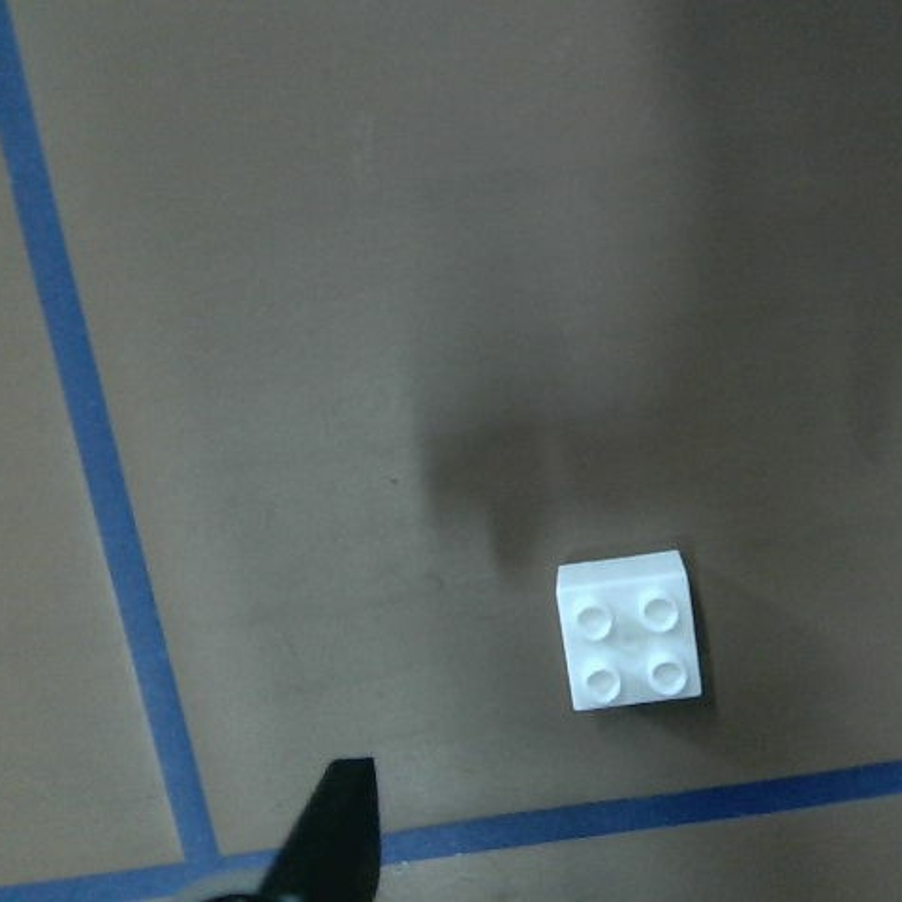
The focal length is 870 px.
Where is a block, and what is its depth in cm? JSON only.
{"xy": [626, 621], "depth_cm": 20.8}
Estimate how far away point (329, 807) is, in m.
0.13
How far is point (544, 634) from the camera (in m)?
0.22
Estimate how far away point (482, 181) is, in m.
0.20
